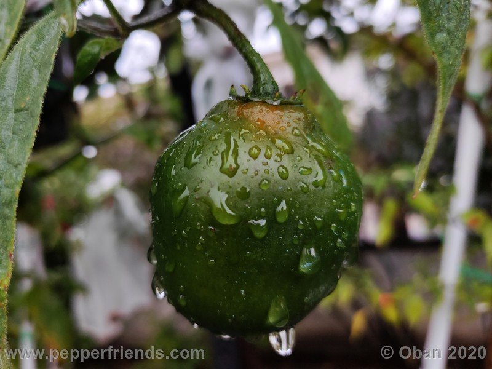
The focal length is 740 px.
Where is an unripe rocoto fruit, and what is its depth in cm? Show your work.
Pixel: (252, 218)
Edges: (224, 334), (280, 105)
Apparent size = sqrt((280 - 224)^2 + (334 - 105)^2) = 236 px
Physical size: about 5.0 cm
Distance from the camera = focal length * physical size / apparent size = 740 * 5.0 / 236 = 15.7 cm
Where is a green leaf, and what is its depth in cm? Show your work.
Pixel: (387, 222)
Edges: (382, 246), (393, 198)
Apparent size = sqrt((393 - 382)^2 + (246 - 198)^2) = 49 px
Physical size: about 3.0 cm
Distance from the camera = focal length * physical size / apparent size = 740 * 3.0 / 49 = 45.3 cm
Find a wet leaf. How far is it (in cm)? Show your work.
Pixel: (93, 56)
Edges: (73, 77), (113, 38)
Apparent size = sqrt((113 - 73)^2 + (77 - 38)^2) = 56 px
Physical size: about 1.3 cm
Distance from the camera = focal length * physical size / apparent size = 740 * 1.3 / 56 = 17.2 cm
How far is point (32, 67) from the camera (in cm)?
13.6
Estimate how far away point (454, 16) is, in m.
0.135
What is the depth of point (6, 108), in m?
0.133
